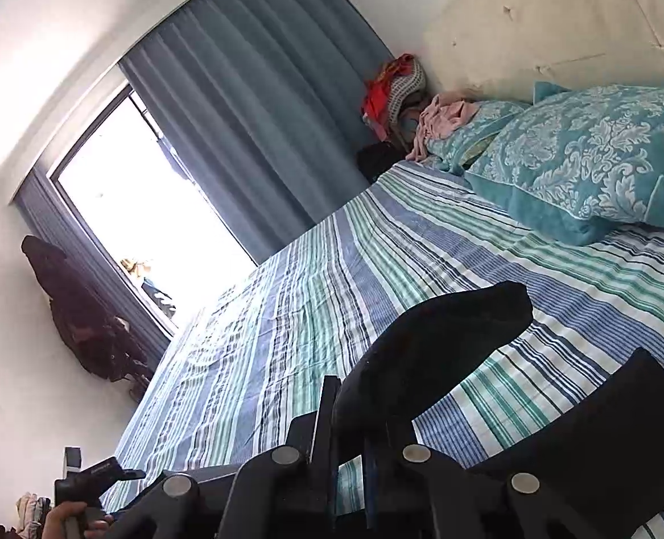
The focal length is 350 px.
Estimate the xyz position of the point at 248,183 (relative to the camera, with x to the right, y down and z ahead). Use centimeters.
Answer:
(-61.1, -62.9, 246.2)

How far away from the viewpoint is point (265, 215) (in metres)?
2.550

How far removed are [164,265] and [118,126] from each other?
147.4 cm

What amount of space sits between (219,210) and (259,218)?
1.007 feet

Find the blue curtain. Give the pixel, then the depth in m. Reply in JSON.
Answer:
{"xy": [263, 92], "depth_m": 2.180}

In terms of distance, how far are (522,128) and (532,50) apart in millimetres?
327

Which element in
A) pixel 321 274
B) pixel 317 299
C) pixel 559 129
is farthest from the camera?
pixel 321 274

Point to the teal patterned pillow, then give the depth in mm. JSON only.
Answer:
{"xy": [598, 155], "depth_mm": 372}

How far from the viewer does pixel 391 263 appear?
83.3cm

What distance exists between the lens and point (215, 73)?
7.039 ft

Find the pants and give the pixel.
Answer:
(433, 343)

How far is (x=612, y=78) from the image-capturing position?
52.1 cm

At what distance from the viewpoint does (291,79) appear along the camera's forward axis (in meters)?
2.170

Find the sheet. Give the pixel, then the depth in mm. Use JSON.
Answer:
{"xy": [627, 291], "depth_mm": 289}

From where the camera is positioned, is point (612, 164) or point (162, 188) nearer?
point (612, 164)

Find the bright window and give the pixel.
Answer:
[143, 200]

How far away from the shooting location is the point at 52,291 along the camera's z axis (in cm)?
208.4

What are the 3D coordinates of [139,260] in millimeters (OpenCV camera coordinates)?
(-1959, -125, 3176)

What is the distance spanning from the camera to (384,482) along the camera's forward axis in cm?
6.8

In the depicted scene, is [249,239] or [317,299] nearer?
[317,299]

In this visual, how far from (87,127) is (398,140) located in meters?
2.653

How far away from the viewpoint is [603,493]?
0.155 metres
